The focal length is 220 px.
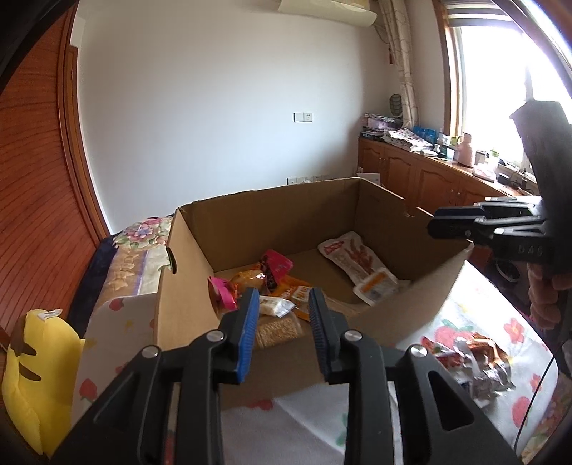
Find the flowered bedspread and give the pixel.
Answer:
(500, 322)

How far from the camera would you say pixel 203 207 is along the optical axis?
0.294 meters

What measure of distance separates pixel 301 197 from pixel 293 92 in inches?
66.15

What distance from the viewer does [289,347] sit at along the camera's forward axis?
0.380 feet

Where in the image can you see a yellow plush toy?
[32,376]

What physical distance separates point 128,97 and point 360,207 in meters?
1.884

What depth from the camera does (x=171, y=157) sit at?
1.545 m

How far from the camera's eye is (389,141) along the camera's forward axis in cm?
154.1

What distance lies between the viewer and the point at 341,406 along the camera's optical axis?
0.164m

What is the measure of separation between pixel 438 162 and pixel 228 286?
1.516 m

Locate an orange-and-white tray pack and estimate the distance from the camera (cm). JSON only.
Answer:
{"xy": [375, 286], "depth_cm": 27.0}

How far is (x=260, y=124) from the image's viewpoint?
1638 millimetres

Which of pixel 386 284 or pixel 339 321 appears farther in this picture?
pixel 386 284

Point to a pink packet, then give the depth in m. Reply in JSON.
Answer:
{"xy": [223, 290], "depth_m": 0.271}

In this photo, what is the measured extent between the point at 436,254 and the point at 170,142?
1845 mm

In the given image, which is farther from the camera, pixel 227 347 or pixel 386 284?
pixel 386 284

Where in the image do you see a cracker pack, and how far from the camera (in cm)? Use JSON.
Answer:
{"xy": [279, 331], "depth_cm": 23.0}

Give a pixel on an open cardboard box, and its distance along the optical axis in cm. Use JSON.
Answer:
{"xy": [271, 218], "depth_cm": 33.6}

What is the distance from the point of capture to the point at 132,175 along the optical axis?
1.496 meters

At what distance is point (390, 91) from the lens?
1.702 metres

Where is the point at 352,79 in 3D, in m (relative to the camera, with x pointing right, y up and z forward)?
(0.641, 1.472, 1.592)

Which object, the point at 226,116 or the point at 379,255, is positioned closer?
the point at 379,255

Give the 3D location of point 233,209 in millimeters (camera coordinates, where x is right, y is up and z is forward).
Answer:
(-73, 41, 309)
